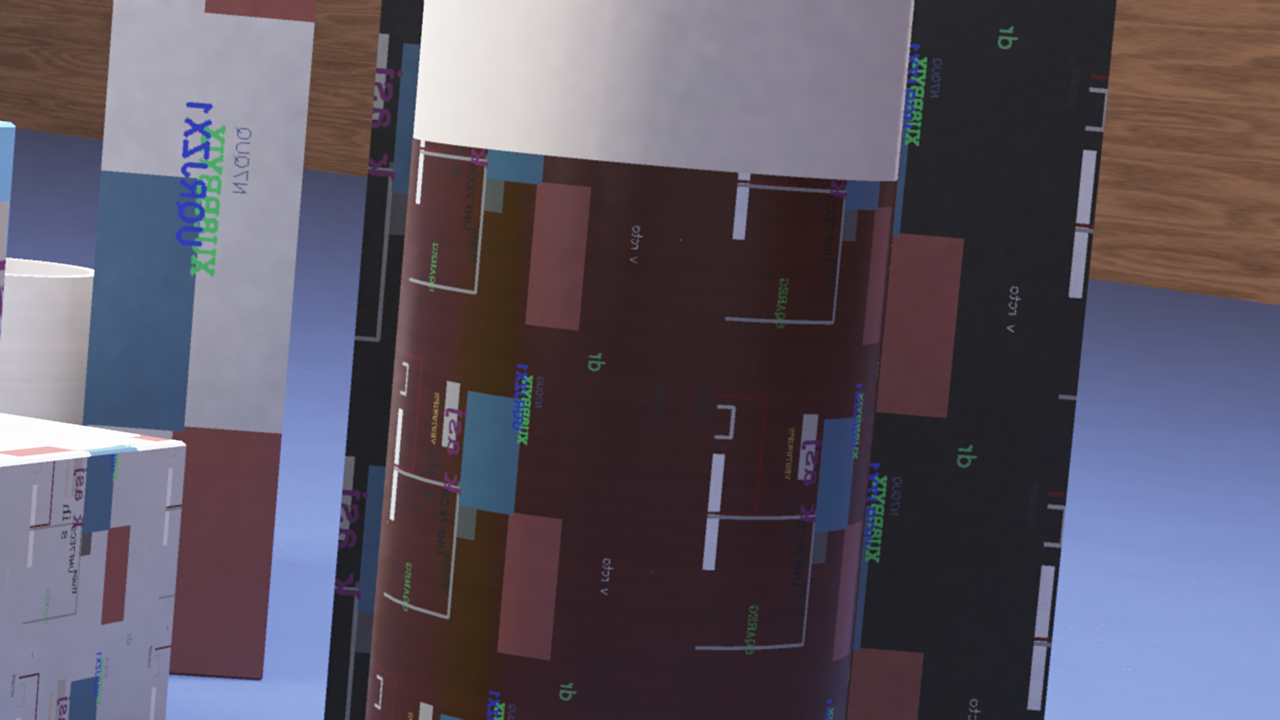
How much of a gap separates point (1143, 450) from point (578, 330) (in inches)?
44.93

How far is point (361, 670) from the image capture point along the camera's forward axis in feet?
2.319

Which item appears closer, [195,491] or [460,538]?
[460,538]

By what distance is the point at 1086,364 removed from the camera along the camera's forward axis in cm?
218.2

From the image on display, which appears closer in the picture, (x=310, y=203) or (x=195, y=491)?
(x=195, y=491)

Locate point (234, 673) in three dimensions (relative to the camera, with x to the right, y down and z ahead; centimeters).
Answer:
(-10.8, 8.3, 86.9)

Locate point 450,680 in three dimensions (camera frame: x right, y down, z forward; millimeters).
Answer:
(-33, 56, 568)

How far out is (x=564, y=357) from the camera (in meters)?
0.555

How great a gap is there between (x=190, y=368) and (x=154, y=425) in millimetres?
18

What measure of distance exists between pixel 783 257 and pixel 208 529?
342 mm

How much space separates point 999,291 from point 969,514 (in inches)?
1.93

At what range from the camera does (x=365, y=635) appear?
27.80 inches

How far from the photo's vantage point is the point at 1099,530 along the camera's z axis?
1.333m

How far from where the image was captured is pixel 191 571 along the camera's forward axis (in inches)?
34.06

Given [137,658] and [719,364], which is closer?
[719,364]

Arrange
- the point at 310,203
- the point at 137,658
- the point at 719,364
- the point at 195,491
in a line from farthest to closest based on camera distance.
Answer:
the point at 310,203 → the point at 195,491 → the point at 137,658 → the point at 719,364

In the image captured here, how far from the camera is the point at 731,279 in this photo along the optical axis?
554 millimetres

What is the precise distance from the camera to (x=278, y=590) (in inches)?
39.95

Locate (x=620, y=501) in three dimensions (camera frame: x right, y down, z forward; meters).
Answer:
(-0.003, 0.024, 0.555)

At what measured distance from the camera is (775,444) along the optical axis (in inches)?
22.11

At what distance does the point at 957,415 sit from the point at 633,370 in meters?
0.170

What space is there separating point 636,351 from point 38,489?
237 millimetres

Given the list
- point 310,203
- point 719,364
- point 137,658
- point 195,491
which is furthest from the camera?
point 310,203
